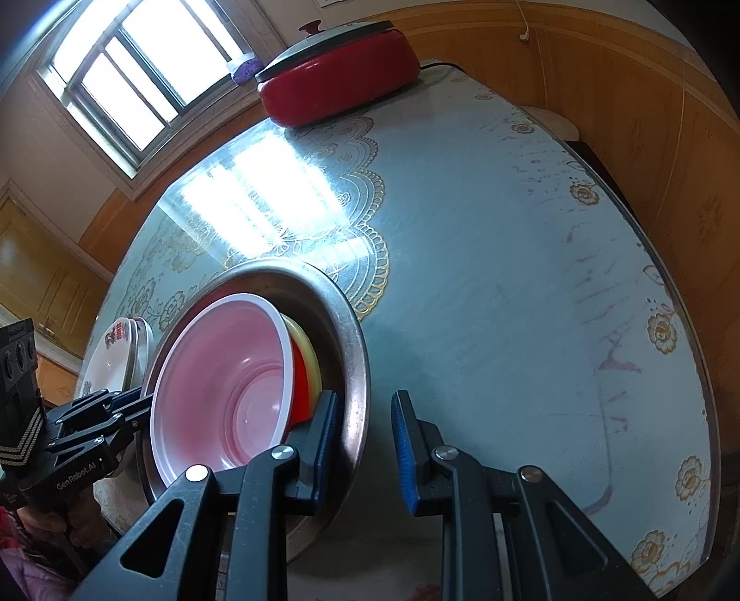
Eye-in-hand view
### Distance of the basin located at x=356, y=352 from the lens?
0.109 m.

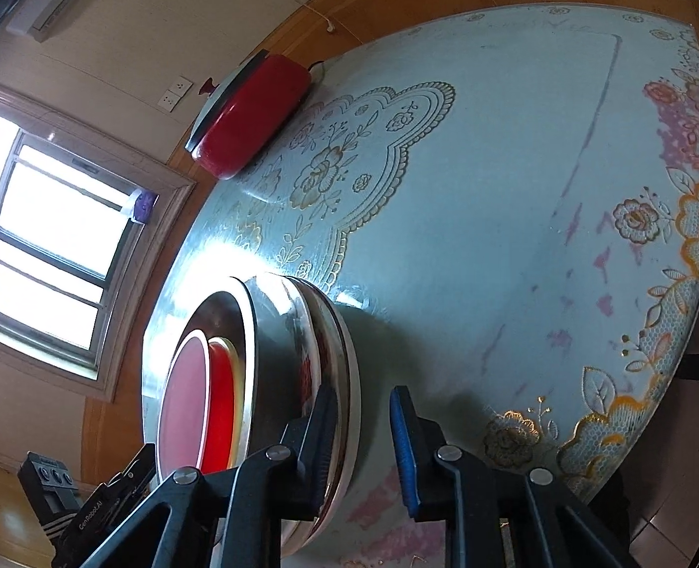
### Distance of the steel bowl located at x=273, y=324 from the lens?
0.152 m.

